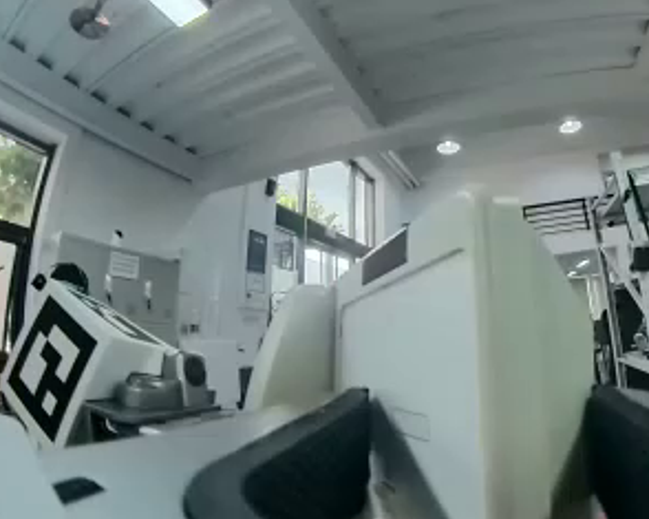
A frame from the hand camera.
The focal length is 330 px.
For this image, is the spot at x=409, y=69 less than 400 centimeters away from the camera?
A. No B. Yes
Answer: B
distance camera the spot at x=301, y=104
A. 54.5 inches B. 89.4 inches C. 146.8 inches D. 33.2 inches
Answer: B
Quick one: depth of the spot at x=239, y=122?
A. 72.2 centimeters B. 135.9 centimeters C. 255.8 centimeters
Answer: C
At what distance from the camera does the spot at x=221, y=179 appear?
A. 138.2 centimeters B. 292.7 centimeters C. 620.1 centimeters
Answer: B
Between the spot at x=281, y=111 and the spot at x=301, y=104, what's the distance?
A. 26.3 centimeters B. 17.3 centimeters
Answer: B
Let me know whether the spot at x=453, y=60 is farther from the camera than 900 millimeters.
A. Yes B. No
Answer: A
